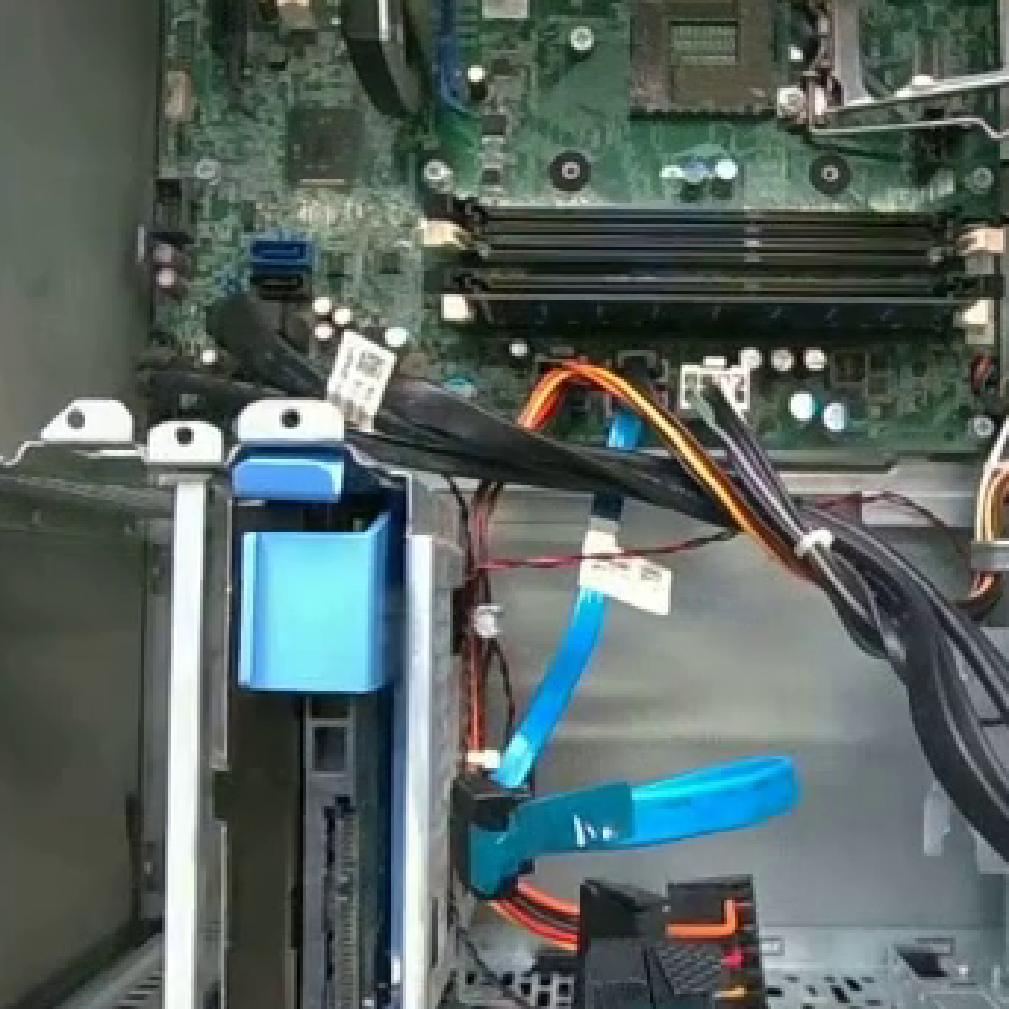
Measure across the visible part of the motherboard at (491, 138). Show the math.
Physical size ≈ 24.2 cm
Edge pixels: (159, 133), (997, 146)
Size in the image = √((997 - 159)² + (146 - 133)²) = 838 px
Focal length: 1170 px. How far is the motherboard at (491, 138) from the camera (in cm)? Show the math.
Distance from the camera = focal length · physical size / size in the image = 1170 · 24.2 / 838 = 33.8 cm
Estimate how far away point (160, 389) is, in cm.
29.3
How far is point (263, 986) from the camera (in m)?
0.194
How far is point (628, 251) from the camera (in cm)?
32.9
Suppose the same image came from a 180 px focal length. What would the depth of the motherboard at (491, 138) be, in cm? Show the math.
Distance from the camera = focal length · physical size / size in the image = 180 · 24.2 / 838 = 5.2 cm
